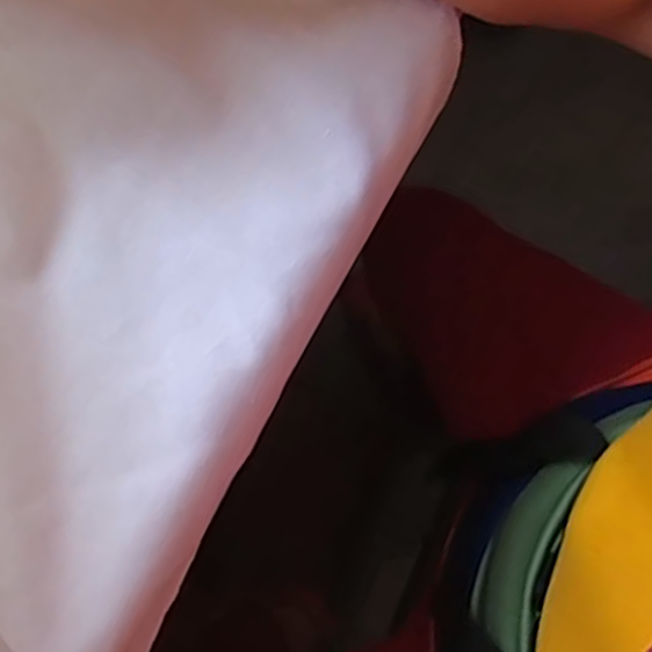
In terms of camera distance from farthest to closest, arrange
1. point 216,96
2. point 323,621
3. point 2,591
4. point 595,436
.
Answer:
point 323,621 > point 595,436 > point 216,96 > point 2,591

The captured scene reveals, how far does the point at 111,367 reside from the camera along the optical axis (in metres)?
0.239

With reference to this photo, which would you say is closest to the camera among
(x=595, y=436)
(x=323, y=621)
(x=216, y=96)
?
(x=216, y=96)

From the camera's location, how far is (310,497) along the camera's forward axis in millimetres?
898

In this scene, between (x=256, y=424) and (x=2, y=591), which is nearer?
(x=2, y=591)

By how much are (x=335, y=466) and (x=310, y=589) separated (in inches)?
5.72

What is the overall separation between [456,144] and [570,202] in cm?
23.2

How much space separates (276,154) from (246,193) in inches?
0.75

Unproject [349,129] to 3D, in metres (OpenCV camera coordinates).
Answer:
(0.008, -0.076, 0.267)

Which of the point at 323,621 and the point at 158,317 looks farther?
the point at 323,621

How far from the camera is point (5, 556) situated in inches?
8.69

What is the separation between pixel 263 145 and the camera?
0.260 metres

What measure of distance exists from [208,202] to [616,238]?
4.079 feet

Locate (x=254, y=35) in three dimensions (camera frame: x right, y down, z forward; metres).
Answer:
(-0.027, -0.110, 0.254)

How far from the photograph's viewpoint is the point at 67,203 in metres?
0.238

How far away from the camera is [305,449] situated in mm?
909

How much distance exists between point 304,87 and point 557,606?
24.8 cm

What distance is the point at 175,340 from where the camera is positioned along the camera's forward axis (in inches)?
9.72

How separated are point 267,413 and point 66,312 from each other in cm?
8.1

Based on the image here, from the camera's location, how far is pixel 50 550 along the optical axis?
0.227 m

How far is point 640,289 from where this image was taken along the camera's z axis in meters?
1.395

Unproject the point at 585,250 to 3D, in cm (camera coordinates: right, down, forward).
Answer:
(47.0, -15.0, 138.8)

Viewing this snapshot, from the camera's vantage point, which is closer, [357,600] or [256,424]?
[256,424]
